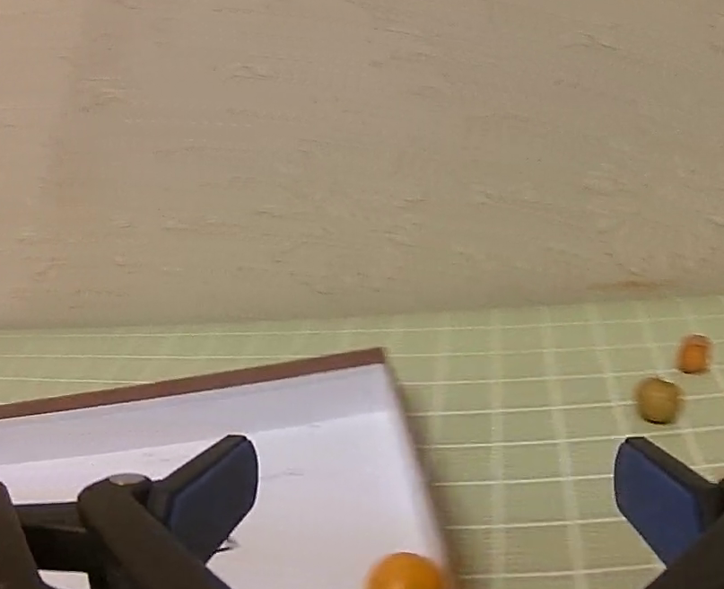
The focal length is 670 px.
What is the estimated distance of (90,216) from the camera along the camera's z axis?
1.899 ft

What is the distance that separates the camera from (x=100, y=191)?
0.568m

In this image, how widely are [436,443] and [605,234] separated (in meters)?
0.242

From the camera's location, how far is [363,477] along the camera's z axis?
360 millimetres

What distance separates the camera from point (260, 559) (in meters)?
0.311

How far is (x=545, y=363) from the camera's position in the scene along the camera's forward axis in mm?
442

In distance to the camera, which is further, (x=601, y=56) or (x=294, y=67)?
(x=294, y=67)

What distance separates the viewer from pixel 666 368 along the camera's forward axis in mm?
410

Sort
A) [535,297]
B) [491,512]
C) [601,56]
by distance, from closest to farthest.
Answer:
[491,512], [601,56], [535,297]

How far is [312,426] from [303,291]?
18.4 centimetres

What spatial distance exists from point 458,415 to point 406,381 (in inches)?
2.17

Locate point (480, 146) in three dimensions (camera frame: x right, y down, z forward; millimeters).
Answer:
(90, -114, 502)

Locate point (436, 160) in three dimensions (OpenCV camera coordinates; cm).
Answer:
(5.7, -10.4, 51.2)

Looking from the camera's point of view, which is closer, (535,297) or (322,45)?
(322,45)

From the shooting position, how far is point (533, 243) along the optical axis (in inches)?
20.71

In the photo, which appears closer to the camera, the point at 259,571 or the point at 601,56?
the point at 259,571

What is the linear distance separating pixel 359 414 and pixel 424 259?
17.7 centimetres

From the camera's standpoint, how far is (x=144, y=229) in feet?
1.887

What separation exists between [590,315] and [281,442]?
0.829 ft

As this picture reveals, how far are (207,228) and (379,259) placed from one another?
0.496 ft

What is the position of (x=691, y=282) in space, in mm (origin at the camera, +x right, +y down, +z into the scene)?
(275, -10, 514)

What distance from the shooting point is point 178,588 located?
0.232 ft

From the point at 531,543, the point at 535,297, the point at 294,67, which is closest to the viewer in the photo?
the point at 531,543
